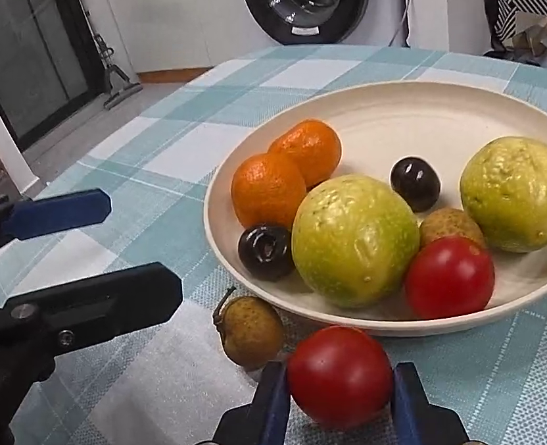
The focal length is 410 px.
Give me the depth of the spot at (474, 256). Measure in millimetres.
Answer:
Looks like 124 mm.
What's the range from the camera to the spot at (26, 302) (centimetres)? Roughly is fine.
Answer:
The camera is 9 cm from the spot at (26, 302).
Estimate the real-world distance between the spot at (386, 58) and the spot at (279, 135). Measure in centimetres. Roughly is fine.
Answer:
Looks like 22 cm.
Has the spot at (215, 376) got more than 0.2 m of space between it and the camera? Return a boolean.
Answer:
False
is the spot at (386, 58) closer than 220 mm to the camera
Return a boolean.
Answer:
False
